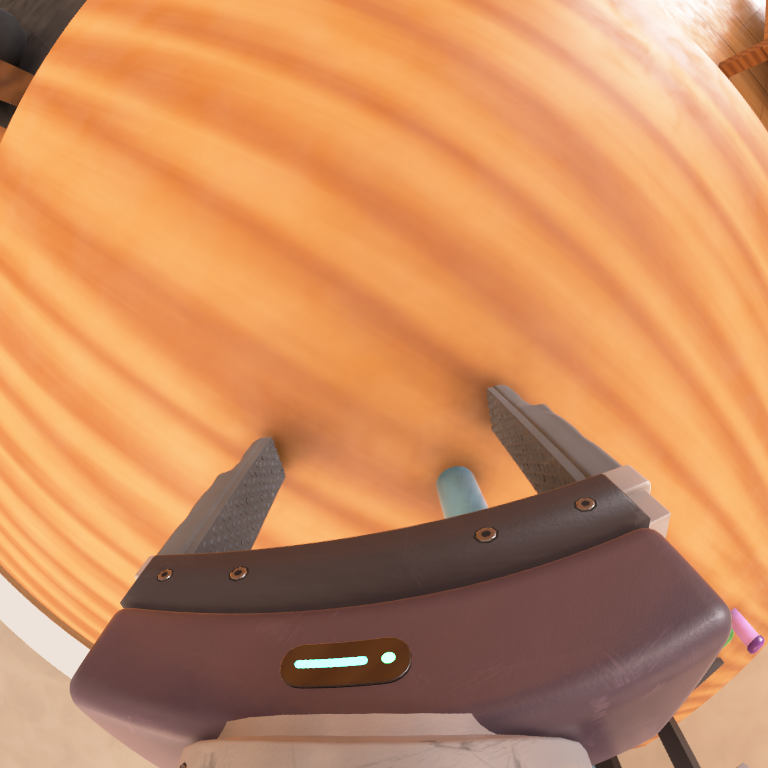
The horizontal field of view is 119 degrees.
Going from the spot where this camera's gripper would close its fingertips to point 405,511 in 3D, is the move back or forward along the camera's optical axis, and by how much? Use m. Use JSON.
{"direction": "forward", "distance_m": 0.020}

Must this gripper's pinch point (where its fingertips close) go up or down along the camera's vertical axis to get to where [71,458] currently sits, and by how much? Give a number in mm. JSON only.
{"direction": "down", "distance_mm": 28}

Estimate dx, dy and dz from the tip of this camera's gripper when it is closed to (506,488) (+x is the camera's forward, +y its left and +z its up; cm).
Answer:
(1.7, -7.2, -3.5)

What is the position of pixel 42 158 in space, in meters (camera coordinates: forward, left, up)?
(0.142, 0.235, 0.155)

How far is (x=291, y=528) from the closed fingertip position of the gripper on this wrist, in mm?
85

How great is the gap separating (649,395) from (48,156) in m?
0.43

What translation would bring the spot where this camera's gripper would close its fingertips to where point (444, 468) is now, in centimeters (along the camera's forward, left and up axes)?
(1.3, -3.4, -2.0)

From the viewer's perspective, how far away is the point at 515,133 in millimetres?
151

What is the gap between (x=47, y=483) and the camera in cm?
20.4

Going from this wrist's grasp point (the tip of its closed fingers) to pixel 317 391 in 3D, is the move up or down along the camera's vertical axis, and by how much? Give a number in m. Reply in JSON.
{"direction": "up", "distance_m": 0.022}

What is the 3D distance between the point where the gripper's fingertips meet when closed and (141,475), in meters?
0.16

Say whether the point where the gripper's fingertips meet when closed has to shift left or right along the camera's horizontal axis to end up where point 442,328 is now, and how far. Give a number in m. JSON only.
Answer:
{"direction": "right", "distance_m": 0.030}

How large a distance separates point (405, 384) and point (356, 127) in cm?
13.3

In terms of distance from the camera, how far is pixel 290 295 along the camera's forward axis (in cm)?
17.3

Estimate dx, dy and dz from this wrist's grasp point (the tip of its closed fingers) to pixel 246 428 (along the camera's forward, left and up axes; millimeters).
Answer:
(6, 73, 2)

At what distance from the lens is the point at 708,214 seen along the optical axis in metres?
0.16

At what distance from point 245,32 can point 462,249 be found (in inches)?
7.14

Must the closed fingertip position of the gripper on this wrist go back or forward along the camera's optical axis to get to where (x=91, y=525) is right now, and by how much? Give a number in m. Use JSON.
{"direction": "forward", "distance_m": 0.028}

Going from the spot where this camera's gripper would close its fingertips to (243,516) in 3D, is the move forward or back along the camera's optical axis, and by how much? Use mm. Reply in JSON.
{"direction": "back", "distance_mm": 52}

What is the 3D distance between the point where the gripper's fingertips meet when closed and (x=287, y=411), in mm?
51
